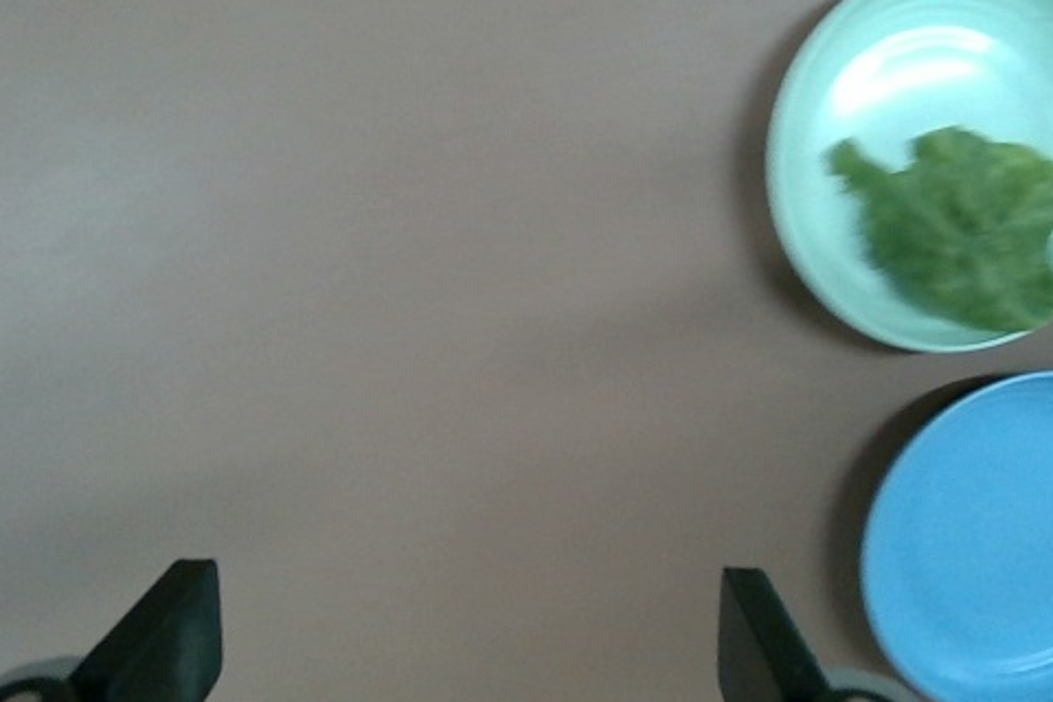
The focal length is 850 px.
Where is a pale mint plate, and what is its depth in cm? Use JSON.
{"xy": [988, 44], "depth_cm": 44.1}
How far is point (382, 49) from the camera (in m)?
0.419
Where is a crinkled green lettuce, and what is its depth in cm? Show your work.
Position in the image: (959, 222)
Endpoints: (928, 311), (966, 131)
Size in pixels = √((966 - 928)² + (311 - 131)²) = 184 px
True size ≈ 9.7 cm
Distance = focal length × true size / size in pixels = 850 × 9.7 / 184 = 44.8 cm
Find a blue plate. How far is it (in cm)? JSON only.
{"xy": [1040, 534], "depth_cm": 47.2}
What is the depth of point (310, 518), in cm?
44.5
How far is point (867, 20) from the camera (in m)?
0.424
